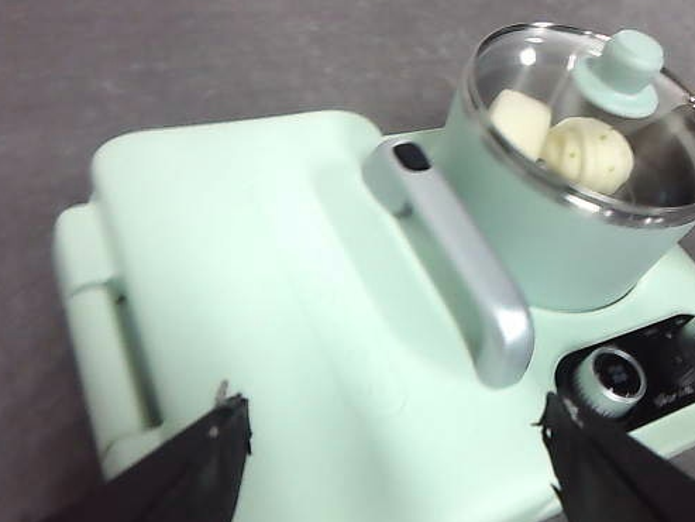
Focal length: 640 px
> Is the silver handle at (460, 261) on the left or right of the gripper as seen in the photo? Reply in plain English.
The answer is right.
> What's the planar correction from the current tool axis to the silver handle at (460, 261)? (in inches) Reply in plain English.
Move the gripper 1.1 inches right and 1.3 inches down.
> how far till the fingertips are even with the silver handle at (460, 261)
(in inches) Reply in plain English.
6.6 inches from the fingertips.
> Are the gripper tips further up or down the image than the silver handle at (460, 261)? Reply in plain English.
In the image, the gripper tips appear further down.
